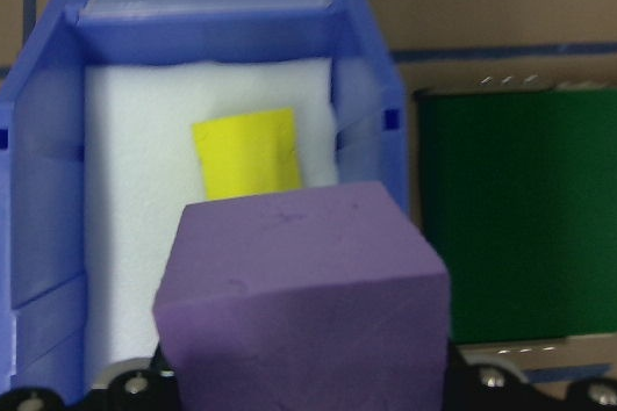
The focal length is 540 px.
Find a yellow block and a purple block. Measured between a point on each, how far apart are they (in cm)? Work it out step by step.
Yellow block: at (246, 152), depth ≈ 30.9 cm
Purple block: at (303, 300), depth ≈ 10.6 cm
Gap across the image ≈ 2.6 cm
Depth gap = 30.9 - 10.6 = 20.3 cm
Total distance = √(gap across the image² + depth gap²) = √(2.6² + 20.3²) = 20.5 cm
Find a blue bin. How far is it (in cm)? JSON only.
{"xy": [257, 21], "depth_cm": 34.6}
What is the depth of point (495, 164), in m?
0.33
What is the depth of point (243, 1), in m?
0.34
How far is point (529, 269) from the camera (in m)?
0.33
